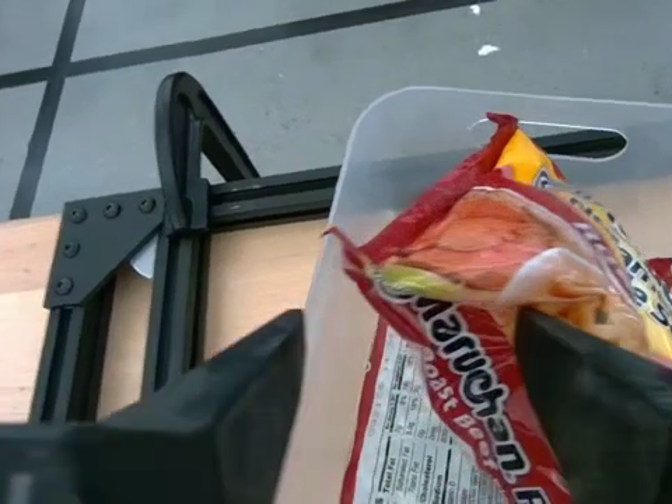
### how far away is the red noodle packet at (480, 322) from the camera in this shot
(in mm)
Roughly 108 millimetres

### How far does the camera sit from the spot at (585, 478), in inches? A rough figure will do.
Roughly 3 inches

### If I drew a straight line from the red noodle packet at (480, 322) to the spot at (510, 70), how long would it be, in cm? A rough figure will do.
Roughly 129 centimetres

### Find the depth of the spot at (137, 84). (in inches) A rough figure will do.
Roughly 59 inches

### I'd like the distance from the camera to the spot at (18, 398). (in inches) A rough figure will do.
Roughly 9 inches

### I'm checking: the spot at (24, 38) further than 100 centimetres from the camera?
Yep

